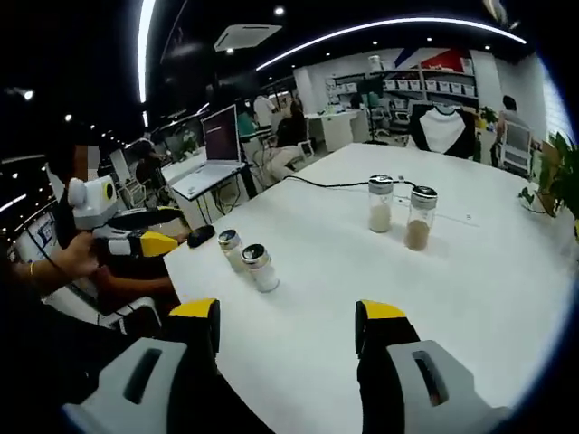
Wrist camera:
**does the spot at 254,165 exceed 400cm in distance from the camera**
no

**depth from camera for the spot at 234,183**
248.1cm

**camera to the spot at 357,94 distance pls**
434.2cm

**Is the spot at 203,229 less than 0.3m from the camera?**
no

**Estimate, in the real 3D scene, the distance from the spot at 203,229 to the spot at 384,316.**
58.6cm

